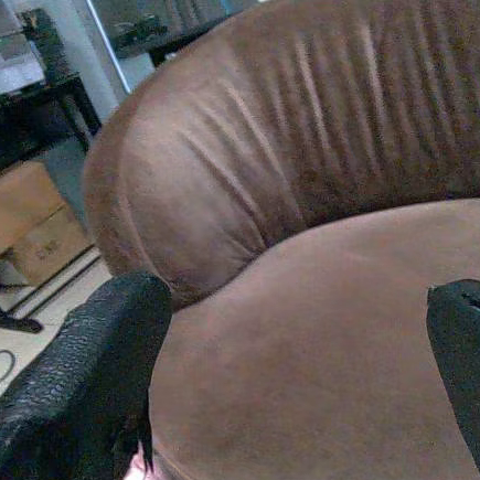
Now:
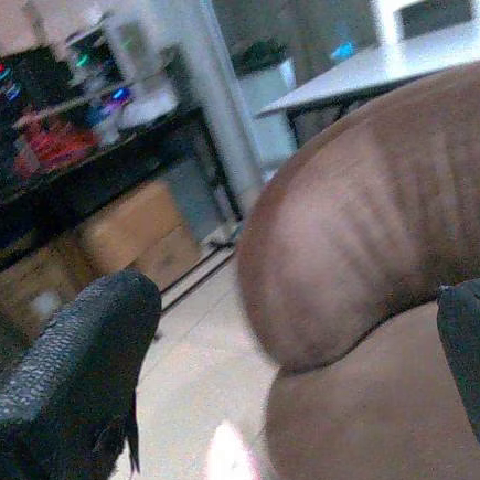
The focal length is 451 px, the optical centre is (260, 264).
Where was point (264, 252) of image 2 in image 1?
[115, 171]
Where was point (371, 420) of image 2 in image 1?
[241, 335]
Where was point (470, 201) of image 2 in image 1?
[337, 109]
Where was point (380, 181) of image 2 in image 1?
[243, 95]
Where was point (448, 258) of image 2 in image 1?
[321, 174]
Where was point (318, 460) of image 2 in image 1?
[183, 386]
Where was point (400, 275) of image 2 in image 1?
[274, 197]
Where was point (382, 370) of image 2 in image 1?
[257, 289]
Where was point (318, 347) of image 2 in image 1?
[188, 276]
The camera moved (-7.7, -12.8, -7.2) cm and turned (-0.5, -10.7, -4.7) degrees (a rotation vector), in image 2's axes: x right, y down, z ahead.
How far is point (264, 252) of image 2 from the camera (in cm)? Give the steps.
Same point in image 1: (115, 171)
Lens distortion: small
With the camera's turn undone = (115, 171) rotated by (0.5, 10.7, 4.7) degrees = (211, 163)
Shift in y = 163 - 252 = -89 px
Pixels from centre = 163 - 264 = -101 px
Depth = (focal length * move down - pixels from centre * move ahead) / shift = (451 * (-12.8) - (-101) * (-7.2)) / (-89) = (-5772.8 - 727.2) / (-89) = -6500 / (-89) = 73.0 cm
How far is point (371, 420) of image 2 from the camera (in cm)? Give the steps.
Same point in image 1: (241, 335)
Lens distortion: small
With the camera's turn undone = (241, 335) rotated by (0.5, 10.7, 4.7) degrees = (320, 333)
Shift in y = 333 - 420 = -87 px
Pixels from centre = 333 - 264 = 69 px
Depth = (focal length * move down - pixels from centre * move ahead) / shift = (451 * (-12.8) - 69 * (-7.2)) / (-87) = (-5772.8 - (-496.8)) / (-87) = -5276 / (-87) = 60.6 cm
